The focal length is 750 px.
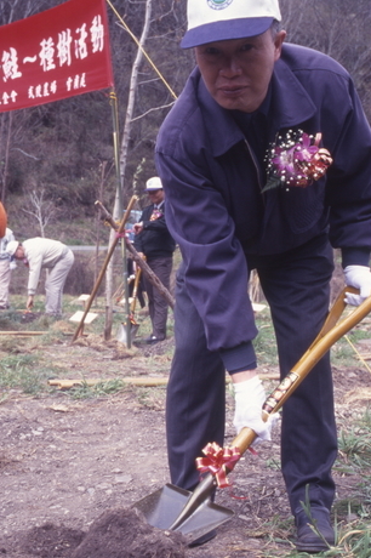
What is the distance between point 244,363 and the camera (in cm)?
232

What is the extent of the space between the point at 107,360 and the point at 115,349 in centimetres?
57

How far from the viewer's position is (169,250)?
927cm

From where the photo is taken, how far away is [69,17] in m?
7.87

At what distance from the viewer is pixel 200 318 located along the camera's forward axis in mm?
2602

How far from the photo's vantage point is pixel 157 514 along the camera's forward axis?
2.44m

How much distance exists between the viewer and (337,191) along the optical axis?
2664 millimetres

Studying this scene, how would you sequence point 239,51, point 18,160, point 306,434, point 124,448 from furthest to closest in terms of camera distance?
point 18,160 > point 124,448 > point 306,434 > point 239,51

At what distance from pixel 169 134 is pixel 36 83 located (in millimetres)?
6362

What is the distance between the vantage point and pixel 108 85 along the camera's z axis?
7.74 m

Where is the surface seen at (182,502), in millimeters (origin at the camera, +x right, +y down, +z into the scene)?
(-10, 740, 2448)

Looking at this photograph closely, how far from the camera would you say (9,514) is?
119 inches

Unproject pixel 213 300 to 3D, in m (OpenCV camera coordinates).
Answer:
(0.09, 0.07, 2.36)

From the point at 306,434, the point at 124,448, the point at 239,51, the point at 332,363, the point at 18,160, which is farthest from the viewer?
the point at 18,160

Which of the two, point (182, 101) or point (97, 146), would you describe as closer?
point (182, 101)

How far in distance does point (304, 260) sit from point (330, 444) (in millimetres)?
669

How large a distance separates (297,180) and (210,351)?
0.64 meters

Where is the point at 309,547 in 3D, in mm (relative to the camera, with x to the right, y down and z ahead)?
(416, 898, 2461)

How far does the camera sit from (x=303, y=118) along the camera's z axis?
7.92 feet

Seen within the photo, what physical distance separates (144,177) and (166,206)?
95.5 feet

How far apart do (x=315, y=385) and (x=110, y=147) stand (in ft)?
100

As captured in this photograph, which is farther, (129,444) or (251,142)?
(129,444)

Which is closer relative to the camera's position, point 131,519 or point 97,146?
point 131,519
